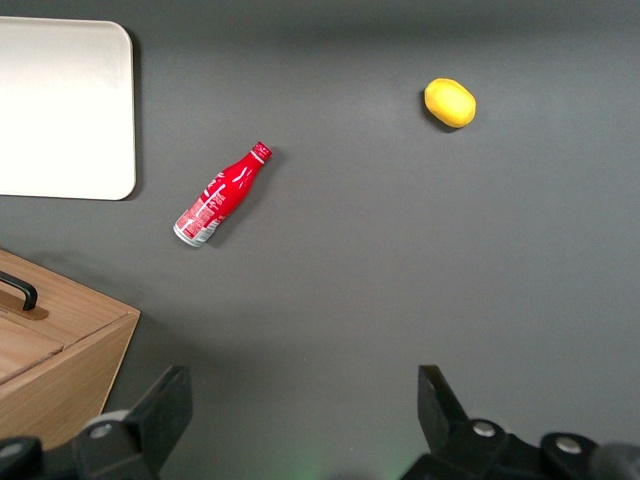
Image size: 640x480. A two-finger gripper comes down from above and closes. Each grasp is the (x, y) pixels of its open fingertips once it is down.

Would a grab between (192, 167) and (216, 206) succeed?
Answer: No

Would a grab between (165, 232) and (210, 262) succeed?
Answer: No

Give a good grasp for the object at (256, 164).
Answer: [[209, 178], [244, 210]]

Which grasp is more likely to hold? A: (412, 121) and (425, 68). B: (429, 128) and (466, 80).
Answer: B

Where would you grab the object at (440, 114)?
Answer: [[430, 123], [464, 86]]

